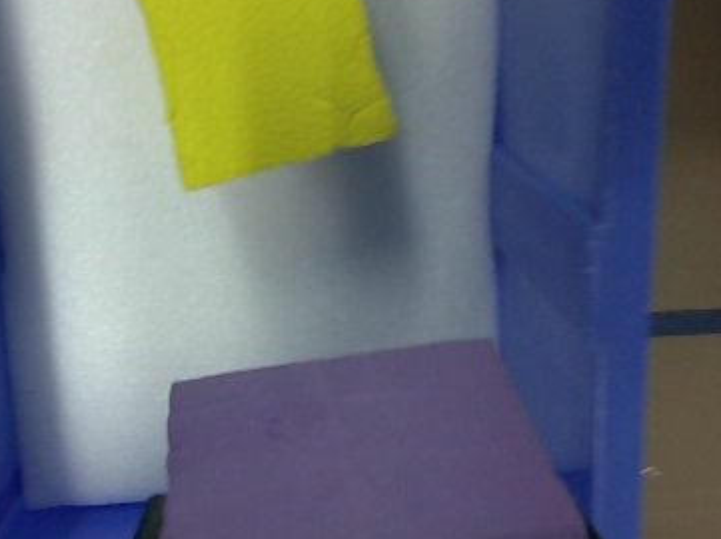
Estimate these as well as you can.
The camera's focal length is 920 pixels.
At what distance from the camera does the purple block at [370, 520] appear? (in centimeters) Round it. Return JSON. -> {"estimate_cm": 12}
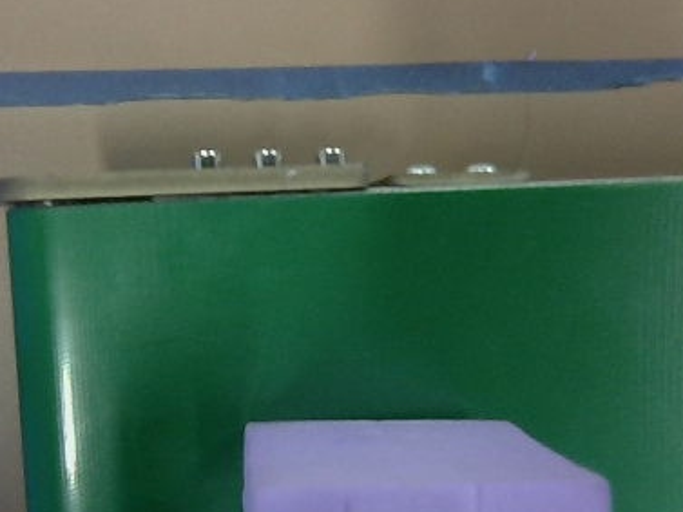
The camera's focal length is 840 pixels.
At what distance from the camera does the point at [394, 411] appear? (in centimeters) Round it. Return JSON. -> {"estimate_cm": 19}
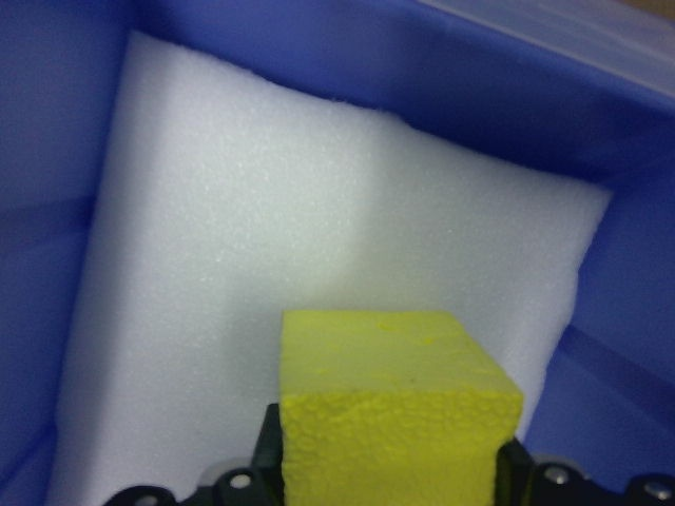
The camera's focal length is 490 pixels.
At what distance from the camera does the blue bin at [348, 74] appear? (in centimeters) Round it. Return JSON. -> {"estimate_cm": 15}
